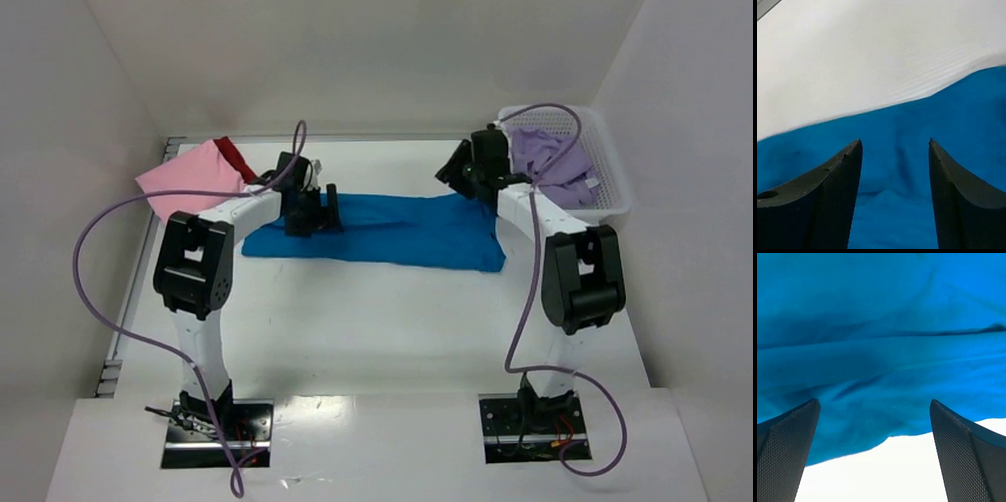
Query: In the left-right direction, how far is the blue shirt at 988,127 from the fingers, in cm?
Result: From here, 7.8 centimetres right.
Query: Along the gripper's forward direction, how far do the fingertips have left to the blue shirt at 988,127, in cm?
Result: 5.9 centimetres ahead.
